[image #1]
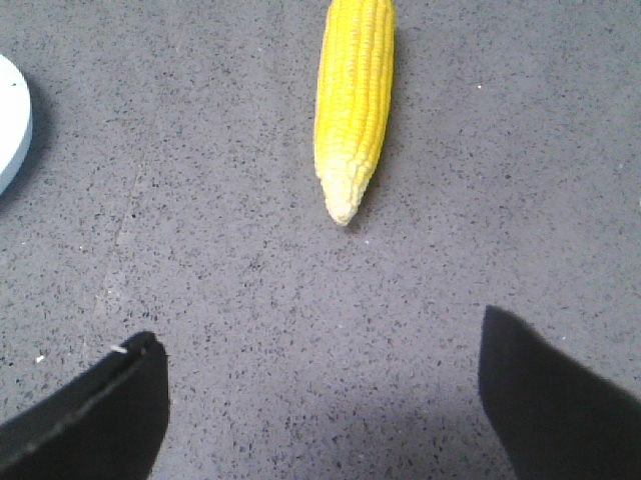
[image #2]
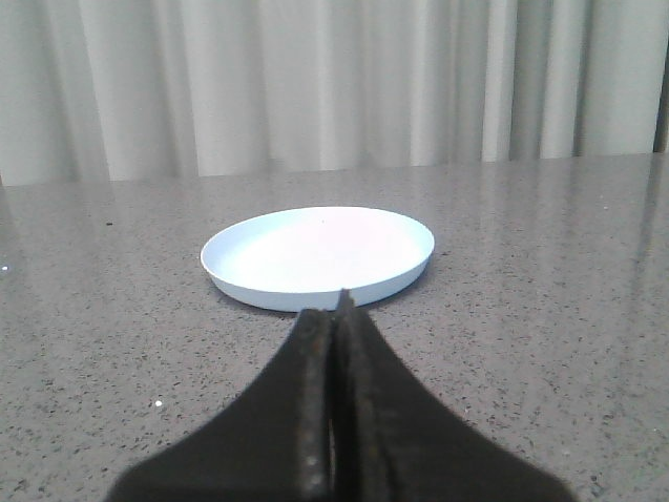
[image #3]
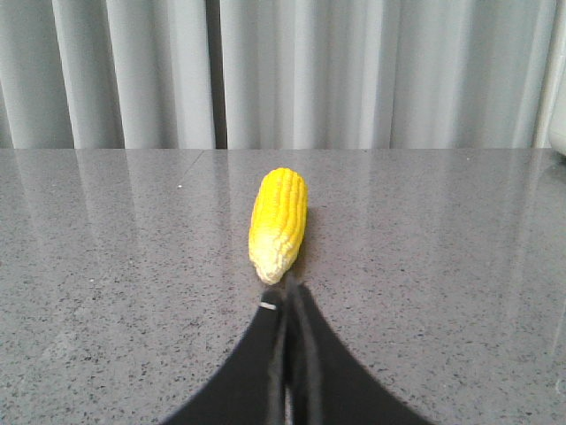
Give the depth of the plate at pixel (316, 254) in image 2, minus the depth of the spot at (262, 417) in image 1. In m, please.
0.200 meters
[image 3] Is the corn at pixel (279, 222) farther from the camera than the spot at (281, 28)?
Nope
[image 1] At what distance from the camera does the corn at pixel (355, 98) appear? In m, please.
0.293 meters
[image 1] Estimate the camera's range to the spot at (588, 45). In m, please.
0.379 meters
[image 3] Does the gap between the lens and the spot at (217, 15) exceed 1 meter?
Nope
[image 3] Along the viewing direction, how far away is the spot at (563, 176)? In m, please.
0.593 meters
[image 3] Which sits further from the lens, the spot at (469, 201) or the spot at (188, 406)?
The spot at (469, 201)
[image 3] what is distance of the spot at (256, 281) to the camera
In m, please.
0.335 meters
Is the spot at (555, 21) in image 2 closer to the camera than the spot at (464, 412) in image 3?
Nope
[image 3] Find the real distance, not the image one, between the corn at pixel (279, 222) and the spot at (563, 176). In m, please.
0.463 meters
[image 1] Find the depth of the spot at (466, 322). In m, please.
0.266 meters
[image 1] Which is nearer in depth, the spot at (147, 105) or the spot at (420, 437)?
The spot at (420, 437)
